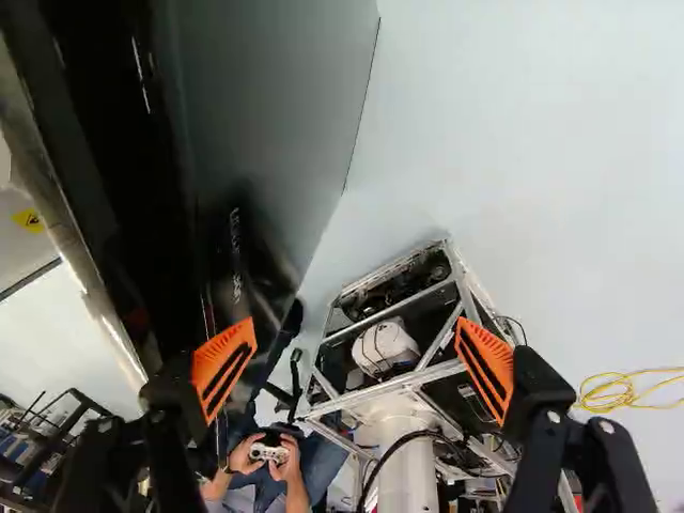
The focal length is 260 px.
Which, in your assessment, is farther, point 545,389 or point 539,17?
point 539,17

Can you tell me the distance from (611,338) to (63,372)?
12.708ft

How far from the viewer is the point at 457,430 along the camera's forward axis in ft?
2.02

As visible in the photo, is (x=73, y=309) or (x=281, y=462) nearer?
(x=281, y=462)

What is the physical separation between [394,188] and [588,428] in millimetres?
835

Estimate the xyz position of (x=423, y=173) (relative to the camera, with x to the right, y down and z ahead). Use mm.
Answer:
(229, -307, 826)

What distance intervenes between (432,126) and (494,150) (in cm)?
20.1

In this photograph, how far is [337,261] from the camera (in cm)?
107.4

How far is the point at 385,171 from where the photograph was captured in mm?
837

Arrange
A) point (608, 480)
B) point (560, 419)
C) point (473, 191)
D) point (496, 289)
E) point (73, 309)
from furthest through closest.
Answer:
point (73, 309)
point (496, 289)
point (473, 191)
point (560, 419)
point (608, 480)

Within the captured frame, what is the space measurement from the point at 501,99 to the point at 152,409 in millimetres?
923

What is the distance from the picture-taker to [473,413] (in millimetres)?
598

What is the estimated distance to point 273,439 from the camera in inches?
35.11

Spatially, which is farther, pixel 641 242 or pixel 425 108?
pixel 641 242

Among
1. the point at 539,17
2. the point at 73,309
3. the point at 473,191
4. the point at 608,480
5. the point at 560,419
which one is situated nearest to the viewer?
the point at 608,480

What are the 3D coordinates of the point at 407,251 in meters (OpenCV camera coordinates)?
(0.214, -0.065, 0.995)

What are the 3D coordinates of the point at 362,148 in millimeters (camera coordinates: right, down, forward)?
(32, -380, 804)

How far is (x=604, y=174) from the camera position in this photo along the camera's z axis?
2.486 feet

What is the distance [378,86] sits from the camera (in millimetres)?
708

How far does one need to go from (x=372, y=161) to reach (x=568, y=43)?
559 mm

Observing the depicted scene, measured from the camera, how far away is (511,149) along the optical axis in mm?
755

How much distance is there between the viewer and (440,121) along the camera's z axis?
0.74 meters

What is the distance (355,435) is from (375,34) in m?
1.13
